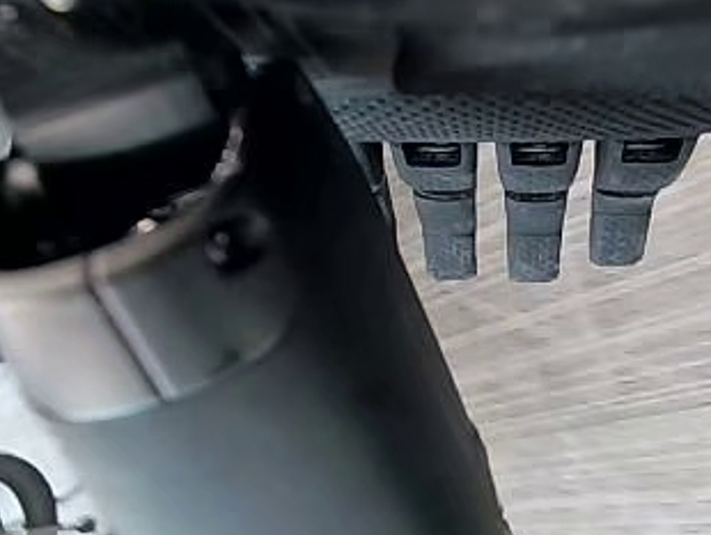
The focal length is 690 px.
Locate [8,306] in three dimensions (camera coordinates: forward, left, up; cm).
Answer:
(5.1, 2.2, -0.3)

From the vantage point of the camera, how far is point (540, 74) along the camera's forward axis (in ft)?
0.209

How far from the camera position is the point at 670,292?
62.2cm

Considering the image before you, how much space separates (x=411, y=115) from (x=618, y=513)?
71.2 centimetres

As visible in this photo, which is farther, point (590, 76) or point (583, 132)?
point (583, 132)

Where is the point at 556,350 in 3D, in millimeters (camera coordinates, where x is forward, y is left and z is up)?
(734, -219, -91)

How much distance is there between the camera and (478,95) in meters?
0.074

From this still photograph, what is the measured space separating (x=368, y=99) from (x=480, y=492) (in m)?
0.043

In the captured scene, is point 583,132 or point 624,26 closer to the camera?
point 624,26

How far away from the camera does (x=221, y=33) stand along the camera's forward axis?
0.055 m

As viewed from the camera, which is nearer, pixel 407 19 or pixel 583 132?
pixel 407 19

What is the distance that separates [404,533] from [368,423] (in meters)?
0.012

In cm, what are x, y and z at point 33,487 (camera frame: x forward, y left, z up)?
(96.8, 40.9, -28.9)

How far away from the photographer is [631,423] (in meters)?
0.660

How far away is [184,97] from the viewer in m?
0.056

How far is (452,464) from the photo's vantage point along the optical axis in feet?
0.209

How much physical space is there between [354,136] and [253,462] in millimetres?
51

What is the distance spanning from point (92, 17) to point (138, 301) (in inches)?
0.80

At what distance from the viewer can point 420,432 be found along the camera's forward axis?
6.0 centimetres

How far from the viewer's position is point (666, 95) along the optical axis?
70mm
